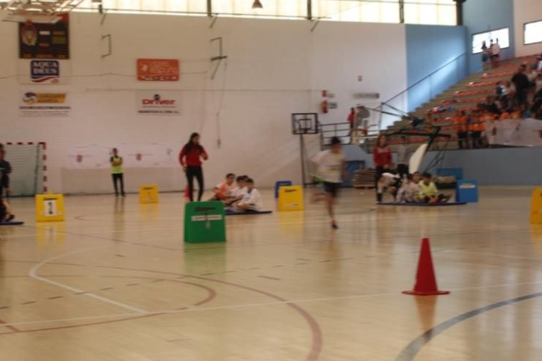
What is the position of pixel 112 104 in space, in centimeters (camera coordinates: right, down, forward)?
(-675, -324, 3571)

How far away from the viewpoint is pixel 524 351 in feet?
18.2

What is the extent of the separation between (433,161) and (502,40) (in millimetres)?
9568

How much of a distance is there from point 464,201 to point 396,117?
1907 centimetres

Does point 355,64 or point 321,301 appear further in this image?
point 355,64

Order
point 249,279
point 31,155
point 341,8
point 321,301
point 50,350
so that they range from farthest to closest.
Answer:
1. point 341,8
2. point 31,155
3. point 249,279
4. point 321,301
5. point 50,350

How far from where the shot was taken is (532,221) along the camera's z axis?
15778 mm

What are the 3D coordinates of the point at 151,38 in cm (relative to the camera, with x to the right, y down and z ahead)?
(-517, -615, 3629)

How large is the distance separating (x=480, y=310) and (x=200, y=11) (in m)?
32.1

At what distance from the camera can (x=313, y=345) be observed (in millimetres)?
5849

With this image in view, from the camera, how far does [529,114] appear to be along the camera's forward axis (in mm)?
31611

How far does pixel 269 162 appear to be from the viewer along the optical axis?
3919cm

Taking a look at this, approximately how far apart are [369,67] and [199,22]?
9063 millimetres

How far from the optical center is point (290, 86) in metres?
39.6

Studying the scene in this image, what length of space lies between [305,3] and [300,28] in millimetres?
1270

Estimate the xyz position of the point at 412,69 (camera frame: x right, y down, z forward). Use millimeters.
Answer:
(7083, -5579, 42377)

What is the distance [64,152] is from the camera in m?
34.8

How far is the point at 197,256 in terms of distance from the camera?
451 inches

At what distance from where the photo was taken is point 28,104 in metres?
34.2

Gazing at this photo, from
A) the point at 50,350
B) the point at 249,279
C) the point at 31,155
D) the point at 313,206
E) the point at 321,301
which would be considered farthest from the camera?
the point at 31,155

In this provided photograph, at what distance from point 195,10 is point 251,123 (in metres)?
5.69

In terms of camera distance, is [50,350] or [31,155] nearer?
[50,350]

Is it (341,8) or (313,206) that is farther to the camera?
(341,8)
